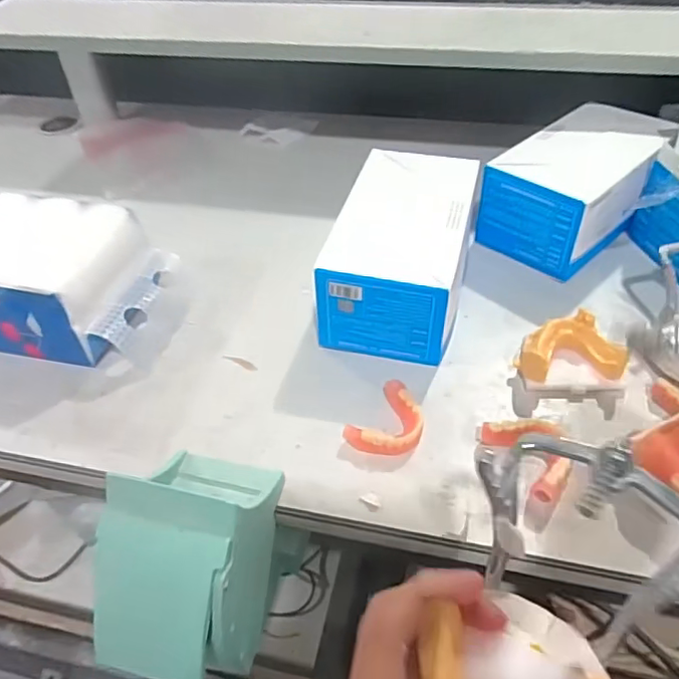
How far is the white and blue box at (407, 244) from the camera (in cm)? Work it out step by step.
Edge pixels: (407, 151), (371, 356)
Actual size ~ 17.4 cm
Size in pixels = sqrt((407 - 371)**2 + (356 - 151)**2) = 208 px
Focal length ~ 580 px
Depth = focal length * actual size / size in pixels = 580 * 17.4 / 208 = 48.5 cm
